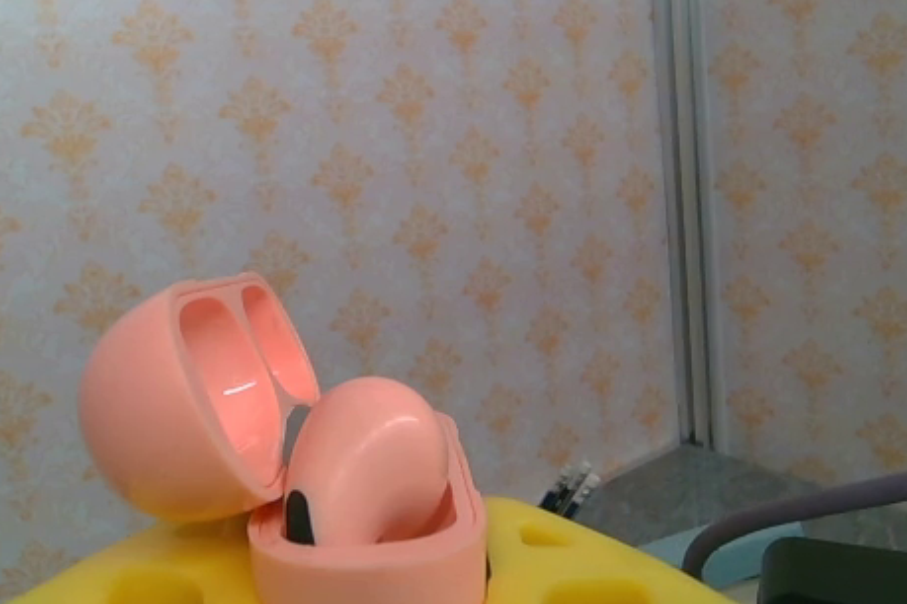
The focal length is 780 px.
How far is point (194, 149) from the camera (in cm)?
58.8
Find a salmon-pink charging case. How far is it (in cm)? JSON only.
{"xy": [190, 389], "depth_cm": 6.4}
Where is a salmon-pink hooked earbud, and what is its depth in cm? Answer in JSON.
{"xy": [366, 474], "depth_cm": 7.2}
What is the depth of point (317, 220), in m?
0.646
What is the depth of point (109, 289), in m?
0.562
